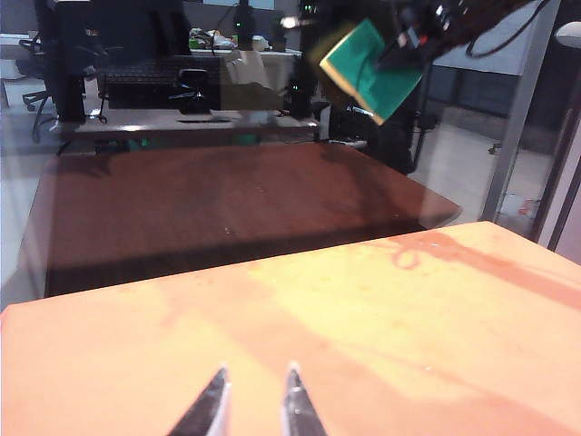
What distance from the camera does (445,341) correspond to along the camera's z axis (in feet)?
1.407

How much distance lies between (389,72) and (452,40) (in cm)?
7.1

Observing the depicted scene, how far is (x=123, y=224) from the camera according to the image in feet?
2.008

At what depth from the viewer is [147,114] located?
1.064m

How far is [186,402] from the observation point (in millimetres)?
336

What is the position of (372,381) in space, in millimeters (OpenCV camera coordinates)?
(67, 146, 370)

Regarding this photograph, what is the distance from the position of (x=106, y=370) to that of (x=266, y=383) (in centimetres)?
13.9

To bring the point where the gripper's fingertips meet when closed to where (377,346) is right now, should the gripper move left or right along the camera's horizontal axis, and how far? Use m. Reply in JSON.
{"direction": "right", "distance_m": 0.088}

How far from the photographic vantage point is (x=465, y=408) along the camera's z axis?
35.2cm

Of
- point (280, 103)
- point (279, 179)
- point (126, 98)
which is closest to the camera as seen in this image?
point (279, 179)

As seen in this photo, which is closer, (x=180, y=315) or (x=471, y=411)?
(x=471, y=411)

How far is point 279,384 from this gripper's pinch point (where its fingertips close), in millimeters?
285

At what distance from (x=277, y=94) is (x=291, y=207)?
620 mm

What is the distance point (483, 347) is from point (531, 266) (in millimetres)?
227

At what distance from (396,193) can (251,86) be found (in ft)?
1.944

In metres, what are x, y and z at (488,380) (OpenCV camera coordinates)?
(0.176, 0.149, 0.383)

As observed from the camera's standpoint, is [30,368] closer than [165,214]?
Yes

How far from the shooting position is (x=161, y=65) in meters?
1.071

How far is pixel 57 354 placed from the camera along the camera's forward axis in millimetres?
371

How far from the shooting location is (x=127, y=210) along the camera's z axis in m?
0.658

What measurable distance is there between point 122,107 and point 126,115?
40mm

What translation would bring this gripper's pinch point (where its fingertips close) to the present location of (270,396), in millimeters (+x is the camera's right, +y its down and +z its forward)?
(-14, 111, 252)

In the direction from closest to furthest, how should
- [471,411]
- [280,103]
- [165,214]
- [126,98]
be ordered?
[471,411], [165,214], [126,98], [280,103]

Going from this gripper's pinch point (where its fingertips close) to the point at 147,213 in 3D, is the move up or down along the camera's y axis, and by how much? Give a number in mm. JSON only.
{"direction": "up", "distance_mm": 46}

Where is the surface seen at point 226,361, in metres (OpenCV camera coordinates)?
(-0.066, 0.130, 0.379)

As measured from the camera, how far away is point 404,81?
46.6 cm

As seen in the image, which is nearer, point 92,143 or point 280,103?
point 92,143
